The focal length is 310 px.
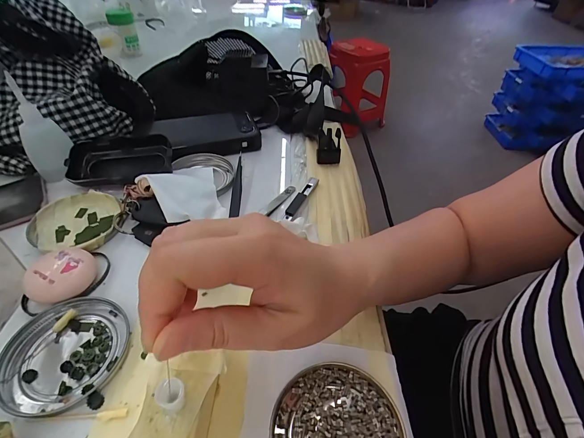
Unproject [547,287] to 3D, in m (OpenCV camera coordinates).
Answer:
(0.171, 0.045, 0.205)

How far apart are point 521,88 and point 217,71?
2.088 m

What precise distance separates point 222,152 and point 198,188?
0.087 meters

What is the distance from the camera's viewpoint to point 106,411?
193 millimetres

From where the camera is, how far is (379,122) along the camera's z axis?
217.9 centimetres

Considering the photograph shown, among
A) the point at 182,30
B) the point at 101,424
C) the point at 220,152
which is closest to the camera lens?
the point at 101,424

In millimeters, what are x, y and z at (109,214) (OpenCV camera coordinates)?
(-188, -5, 316)

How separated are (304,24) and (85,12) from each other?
0.662m

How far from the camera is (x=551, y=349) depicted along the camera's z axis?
0.185 meters

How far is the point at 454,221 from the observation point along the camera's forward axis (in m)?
0.303

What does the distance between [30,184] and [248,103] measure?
0.302 meters

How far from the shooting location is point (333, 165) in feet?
1.265

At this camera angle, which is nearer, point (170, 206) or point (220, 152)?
point (170, 206)

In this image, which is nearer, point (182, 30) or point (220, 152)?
point (220, 152)

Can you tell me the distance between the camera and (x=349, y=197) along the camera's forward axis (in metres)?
0.352

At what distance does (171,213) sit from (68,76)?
238mm

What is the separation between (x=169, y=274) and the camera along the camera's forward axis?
12.4cm

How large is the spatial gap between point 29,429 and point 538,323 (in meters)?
0.322

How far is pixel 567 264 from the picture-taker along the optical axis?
0.658ft

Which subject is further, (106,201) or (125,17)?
(125,17)

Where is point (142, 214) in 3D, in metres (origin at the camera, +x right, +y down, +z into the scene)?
(-0.144, -0.004, 0.296)

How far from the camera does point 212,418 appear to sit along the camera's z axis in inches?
7.67

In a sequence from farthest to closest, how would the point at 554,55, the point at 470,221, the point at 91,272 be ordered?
the point at 554,55 → the point at 470,221 → the point at 91,272
